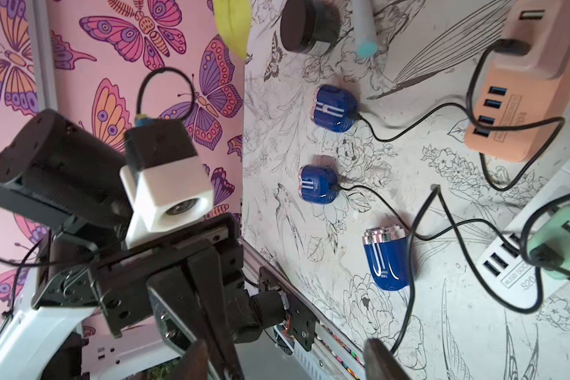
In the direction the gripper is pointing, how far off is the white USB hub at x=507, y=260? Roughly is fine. About 13 centimeters along the axis.
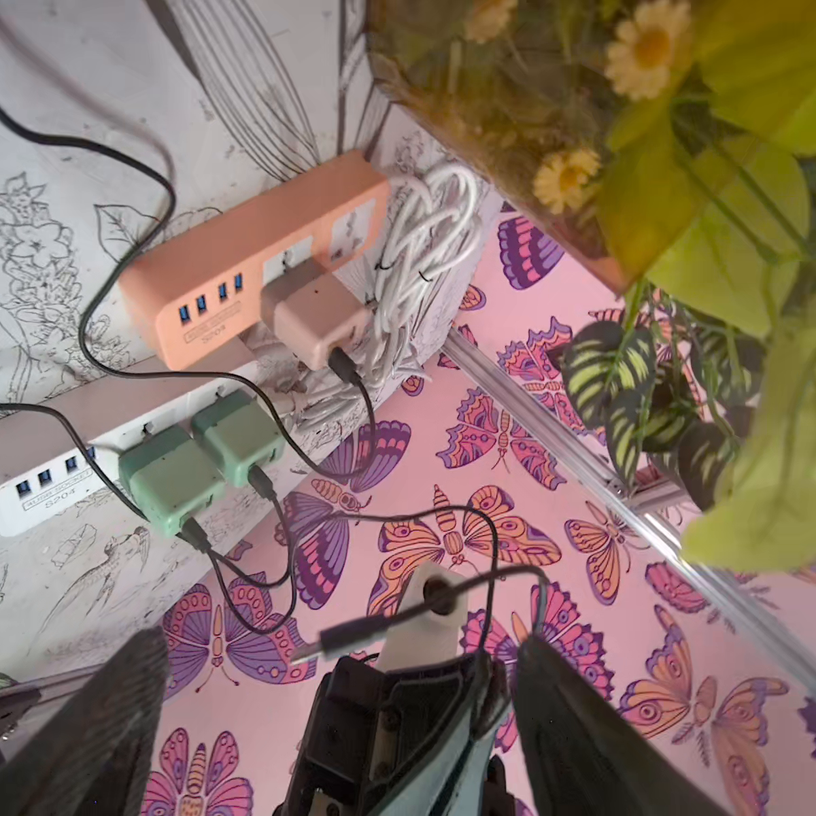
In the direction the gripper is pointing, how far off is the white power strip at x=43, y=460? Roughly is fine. About 12 centimeters along the axis.
